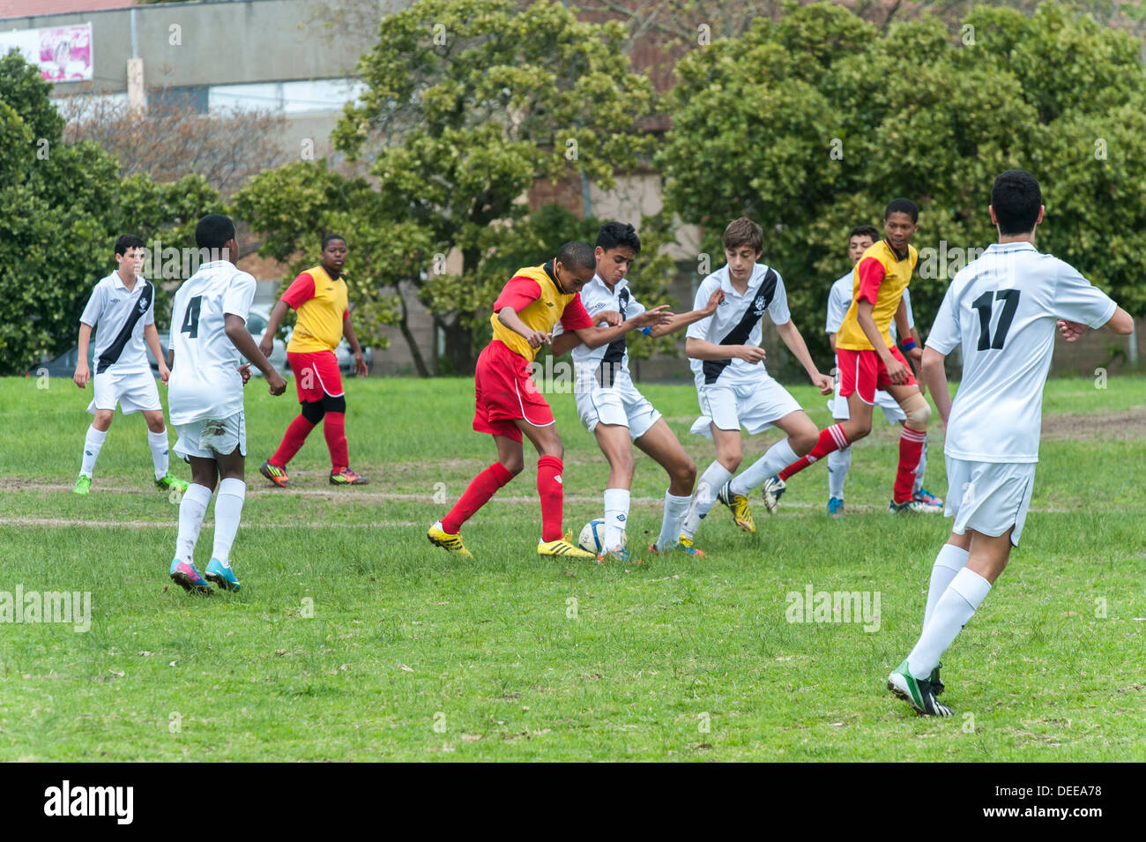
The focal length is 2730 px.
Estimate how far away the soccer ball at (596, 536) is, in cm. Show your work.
Opposite edges: (578, 537), (626, 537)
Actual size ≈ 29.7 cm
Apparent size = 626 − 578 = 48 px
Depth = focal length × actual size / apparent size = 2730 × 29.7 / 48 = 1689.2 cm
